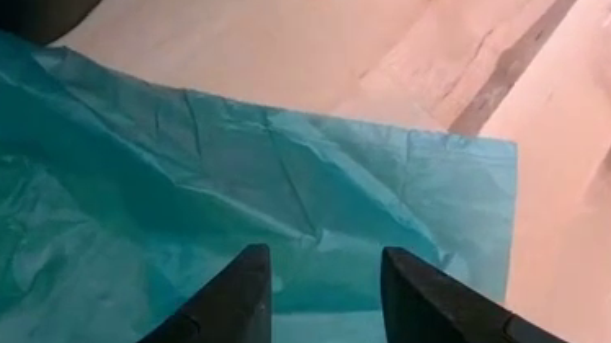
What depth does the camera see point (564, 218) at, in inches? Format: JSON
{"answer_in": 7.7}
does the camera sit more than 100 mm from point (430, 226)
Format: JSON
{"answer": true}
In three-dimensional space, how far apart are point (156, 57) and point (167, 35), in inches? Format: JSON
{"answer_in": 0.4}
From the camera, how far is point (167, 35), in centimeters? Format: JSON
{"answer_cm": 16.4}
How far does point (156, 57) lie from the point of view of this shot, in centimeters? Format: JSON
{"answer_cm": 16.0}
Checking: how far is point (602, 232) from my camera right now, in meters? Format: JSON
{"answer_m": 0.198}
